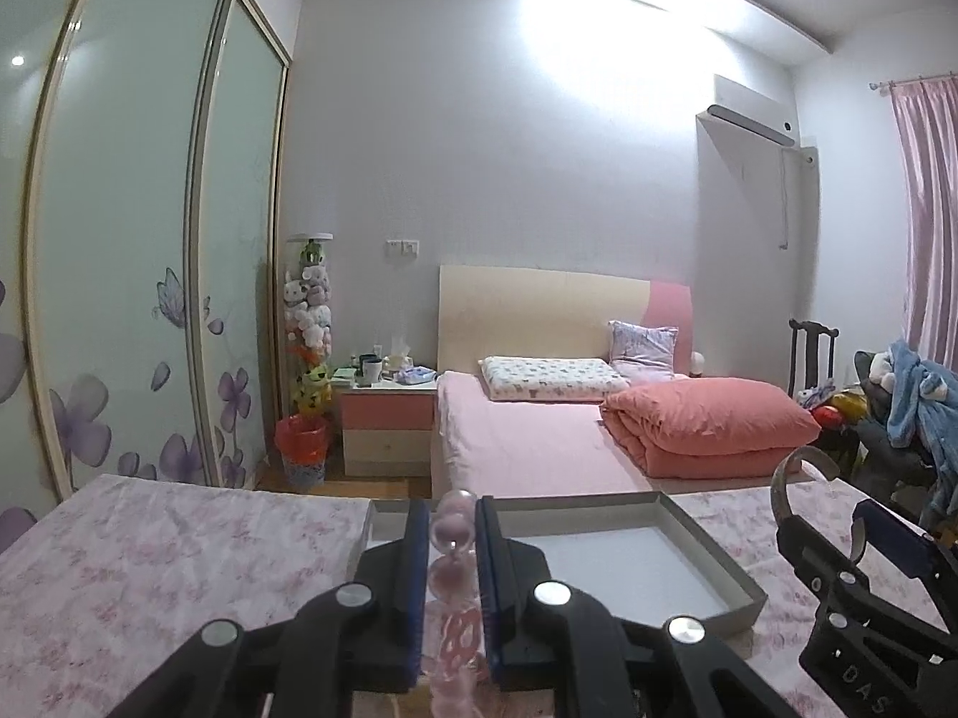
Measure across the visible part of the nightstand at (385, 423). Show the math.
True size ≈ 46.9 cm
Edge pixels: (385, 380), (385, 475)
Apparent size = 475 − 380 = 95 px
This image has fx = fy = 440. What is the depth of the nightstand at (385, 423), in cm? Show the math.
Distance = focal length × true size ÷ apparent size = 440 × 46.9 ÷ 95 = 217.2 cm
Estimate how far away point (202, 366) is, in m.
1.420
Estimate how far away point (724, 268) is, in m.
2.299
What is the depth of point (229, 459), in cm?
168.9
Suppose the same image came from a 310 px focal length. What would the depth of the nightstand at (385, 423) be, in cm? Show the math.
Distance = focal length × true size ÷ apparent size = 310 × 46.9 ÷ 95 = 153.0 cm
